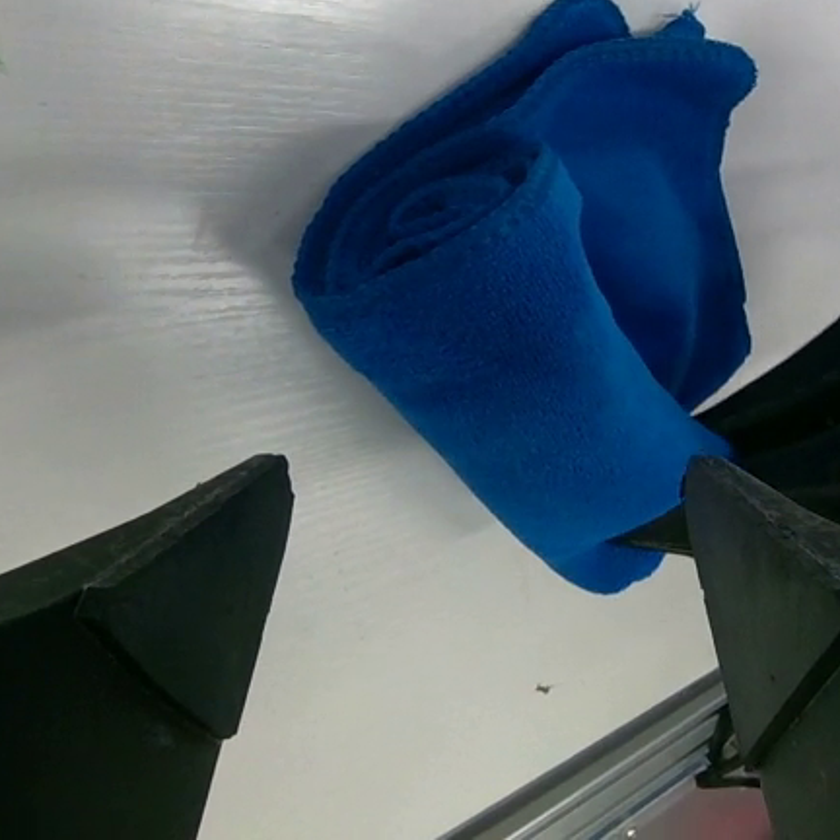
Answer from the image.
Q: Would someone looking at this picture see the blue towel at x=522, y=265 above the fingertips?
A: Yes
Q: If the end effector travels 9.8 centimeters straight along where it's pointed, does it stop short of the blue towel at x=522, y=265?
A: No
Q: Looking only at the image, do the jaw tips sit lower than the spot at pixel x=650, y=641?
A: No
